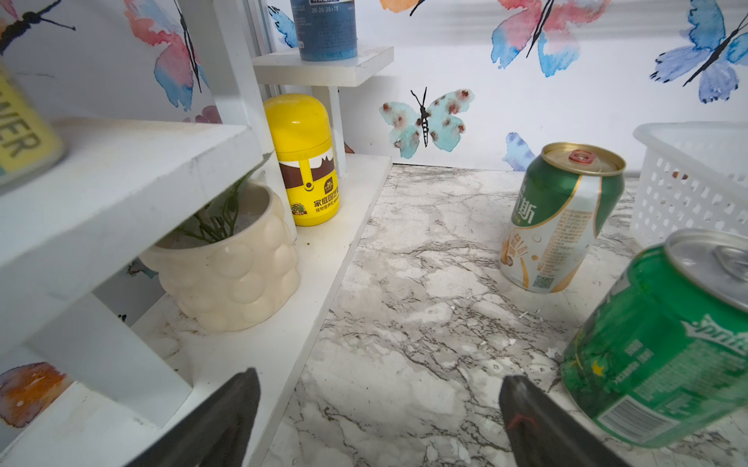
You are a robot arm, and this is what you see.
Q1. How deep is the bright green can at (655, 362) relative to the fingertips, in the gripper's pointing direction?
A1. 2.3 cm

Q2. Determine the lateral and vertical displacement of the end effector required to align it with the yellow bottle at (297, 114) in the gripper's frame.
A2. 7.6 cm to the left / 7.4 cm up

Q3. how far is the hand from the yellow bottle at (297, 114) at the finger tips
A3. 23.3 cm

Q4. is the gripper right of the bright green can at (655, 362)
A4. no

